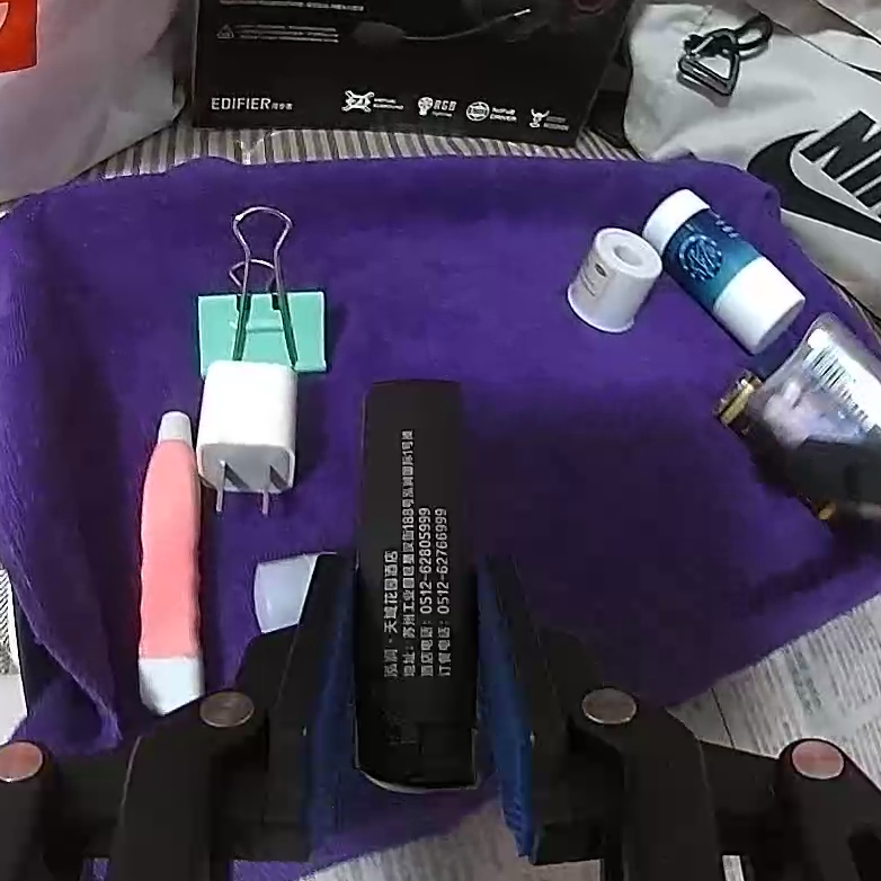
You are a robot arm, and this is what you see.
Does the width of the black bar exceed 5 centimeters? No.
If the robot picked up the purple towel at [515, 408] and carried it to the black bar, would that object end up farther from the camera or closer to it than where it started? Closer.
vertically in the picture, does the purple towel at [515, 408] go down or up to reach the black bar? Down.
